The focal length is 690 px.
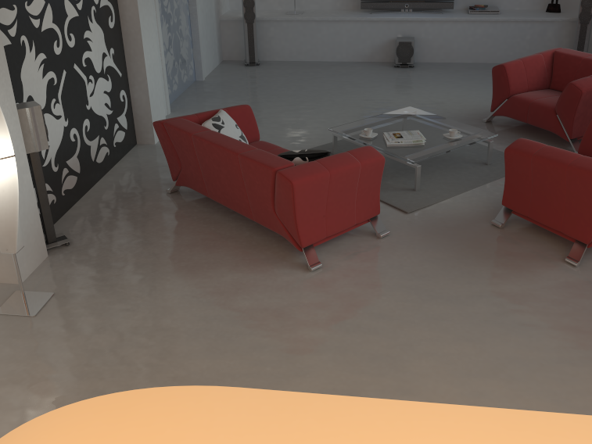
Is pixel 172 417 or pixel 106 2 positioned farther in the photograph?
pixel 106 2

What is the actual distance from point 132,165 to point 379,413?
19.8 feet

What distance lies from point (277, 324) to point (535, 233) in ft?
7.36

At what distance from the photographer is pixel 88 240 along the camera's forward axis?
540 cm

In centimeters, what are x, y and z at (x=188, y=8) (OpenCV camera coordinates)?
(-141, -282, 913)

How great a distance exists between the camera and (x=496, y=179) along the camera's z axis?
6223mm

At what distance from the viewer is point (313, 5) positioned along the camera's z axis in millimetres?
10604

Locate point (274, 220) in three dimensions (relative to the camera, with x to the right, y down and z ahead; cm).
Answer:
(-16, -1, 500)

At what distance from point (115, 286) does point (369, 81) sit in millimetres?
5536

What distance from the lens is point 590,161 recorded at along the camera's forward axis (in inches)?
184

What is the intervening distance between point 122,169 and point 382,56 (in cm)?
497

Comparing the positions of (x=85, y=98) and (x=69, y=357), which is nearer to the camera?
(x=69, y=357)

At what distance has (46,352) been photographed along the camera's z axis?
4.12 metres

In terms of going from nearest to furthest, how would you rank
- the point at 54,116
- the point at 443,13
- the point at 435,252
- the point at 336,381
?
the point at 336,381
the point at 435,252
the point at 54,116
the point at 443,13

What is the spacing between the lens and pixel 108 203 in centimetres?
600

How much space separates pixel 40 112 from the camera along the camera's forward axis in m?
4.85

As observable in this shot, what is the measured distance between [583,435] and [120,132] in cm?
637

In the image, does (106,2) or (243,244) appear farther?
(106,2)

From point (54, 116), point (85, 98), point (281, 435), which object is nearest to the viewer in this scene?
point (281, 435)

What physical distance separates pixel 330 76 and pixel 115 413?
879cm

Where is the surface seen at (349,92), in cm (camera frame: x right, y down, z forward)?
(69, -165, 884)

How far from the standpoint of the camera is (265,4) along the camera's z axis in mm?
10714

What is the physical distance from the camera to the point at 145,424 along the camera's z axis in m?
1.10
